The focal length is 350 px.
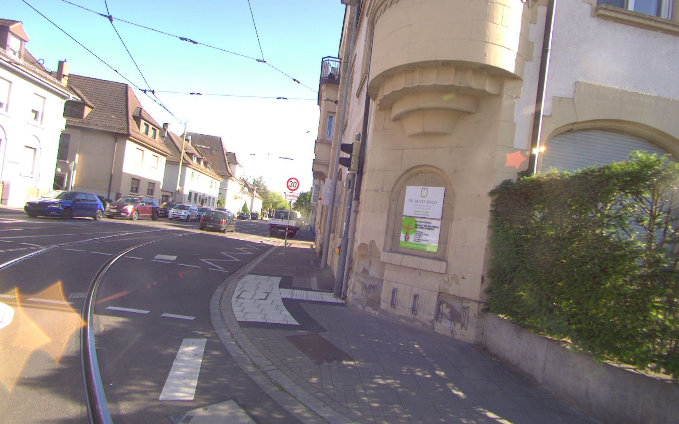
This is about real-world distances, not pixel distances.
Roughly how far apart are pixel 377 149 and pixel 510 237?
9.23ft

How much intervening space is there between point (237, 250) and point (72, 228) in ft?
20.5

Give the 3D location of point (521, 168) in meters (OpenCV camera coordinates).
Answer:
(2.65, -0.75, 5.13)

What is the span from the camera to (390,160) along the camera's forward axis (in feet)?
20.3

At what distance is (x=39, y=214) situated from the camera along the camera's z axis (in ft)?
52.4

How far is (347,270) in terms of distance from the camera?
23.0 feet

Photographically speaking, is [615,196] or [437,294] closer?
[615,196]

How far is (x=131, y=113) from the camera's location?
34726 mm

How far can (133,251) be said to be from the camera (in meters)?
9.97

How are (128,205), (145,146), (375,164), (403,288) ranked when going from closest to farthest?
(403,288), (375,164), (128,205), (145,146)

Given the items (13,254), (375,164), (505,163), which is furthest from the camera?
(13,254)

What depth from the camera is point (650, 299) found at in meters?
3.01

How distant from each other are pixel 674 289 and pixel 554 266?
970 mm

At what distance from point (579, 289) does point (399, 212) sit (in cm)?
306

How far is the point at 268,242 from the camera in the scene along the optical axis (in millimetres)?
21624

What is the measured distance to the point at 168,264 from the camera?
8676mm

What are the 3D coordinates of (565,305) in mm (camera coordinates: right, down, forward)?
(2329, 842, 3627)

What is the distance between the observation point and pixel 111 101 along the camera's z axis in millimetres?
34600

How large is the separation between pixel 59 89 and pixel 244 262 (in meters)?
21.2

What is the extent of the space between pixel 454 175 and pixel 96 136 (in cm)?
3673

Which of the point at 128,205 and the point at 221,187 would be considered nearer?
the point at 128,205

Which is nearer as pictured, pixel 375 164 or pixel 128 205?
pixel 375 164

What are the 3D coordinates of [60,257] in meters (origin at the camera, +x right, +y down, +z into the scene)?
(-6.09, 0.76, 7.58)
